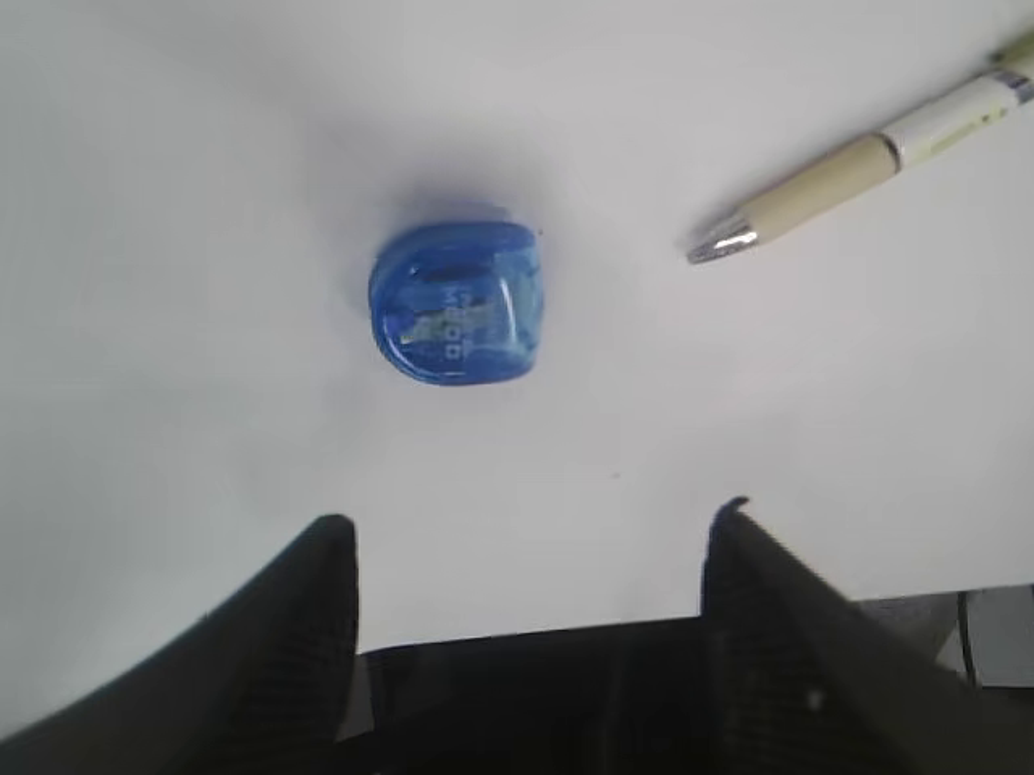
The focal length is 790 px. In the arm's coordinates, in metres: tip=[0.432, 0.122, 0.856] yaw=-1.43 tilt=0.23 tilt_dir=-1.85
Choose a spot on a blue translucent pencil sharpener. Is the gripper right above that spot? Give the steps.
Blue translucent pencil sharpener: pixel (454, 286)
Spot straight below the gripper: (467, 371)
Error right in the image ~ -0.002 m
Error up in the image ~ 0.021 m
Image right, in the arm's axes = (cos(yaw), sin(yaw)) = (cos(-1.43), sin(-1.43)) = (0.140, -0.990)
Image up, in the arm's axes = (-sin(yaw), cos(yaw)) = (0.990, 0.140)
Move = error right * image right + error up * image up = -0.002 * (0.140, -0.990) + 0.021 * (0.990, 0.140) = (0.021, 0.005) m
New position = tip + move = (0.432, 0.122) + (0.021, 0.005) = (0.453, 0.127) m
Distance to move = sqrt(0.021**2 + 0.005**2) = 0.022 m
Lined up (within 0.02 m)? 0.022 >= 0.02, so no
